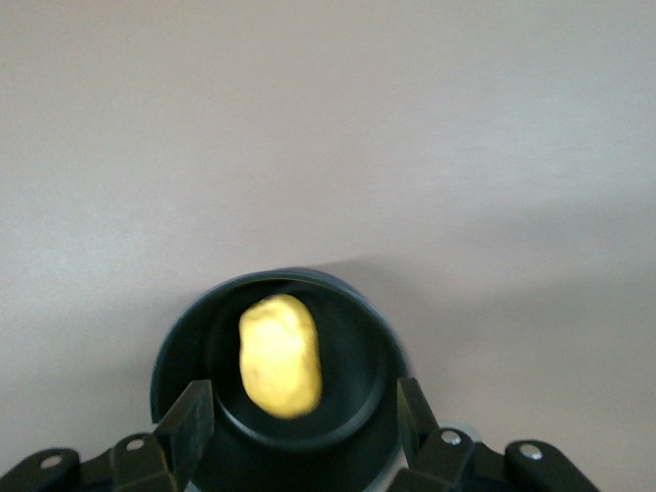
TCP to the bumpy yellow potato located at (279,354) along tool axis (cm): 12
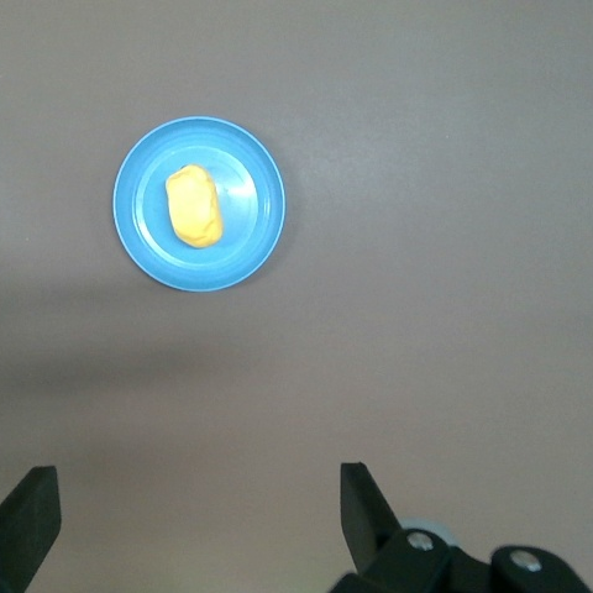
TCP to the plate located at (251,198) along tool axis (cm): 42
